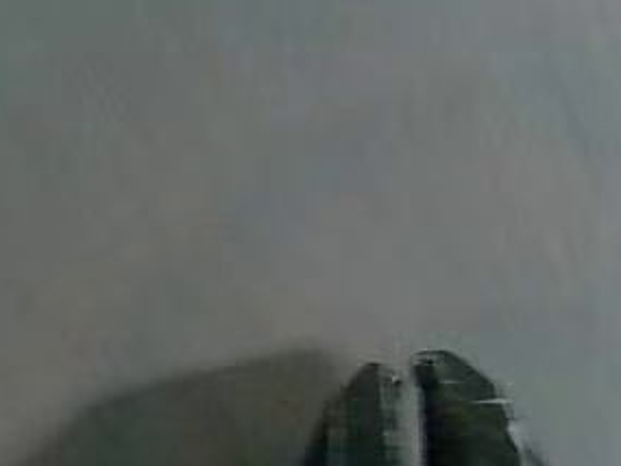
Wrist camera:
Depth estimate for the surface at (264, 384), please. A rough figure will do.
It's roughly 4 inches from the lens.
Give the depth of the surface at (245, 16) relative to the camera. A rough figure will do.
Close to 5 inches.
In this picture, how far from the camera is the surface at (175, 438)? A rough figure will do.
About 4 inches from the camera.
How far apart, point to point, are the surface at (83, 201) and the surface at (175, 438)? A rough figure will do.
Estimated: 1 inch.
